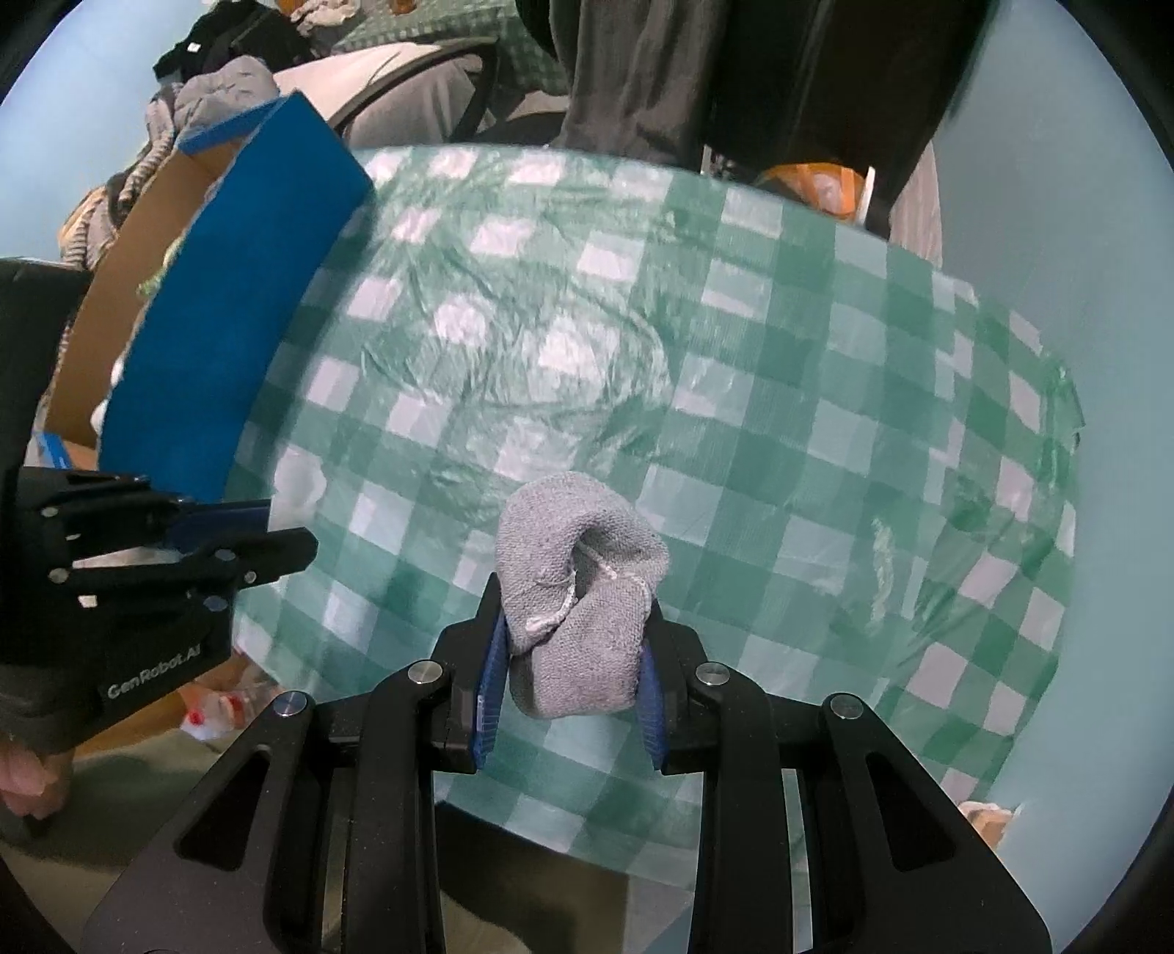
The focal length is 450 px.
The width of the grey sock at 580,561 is 1.4 inches.
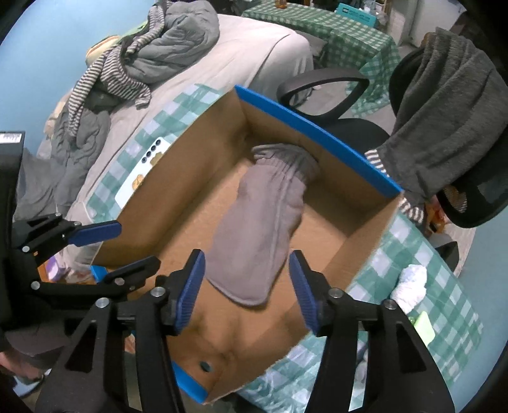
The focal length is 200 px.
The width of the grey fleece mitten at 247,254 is 3.2 inches.
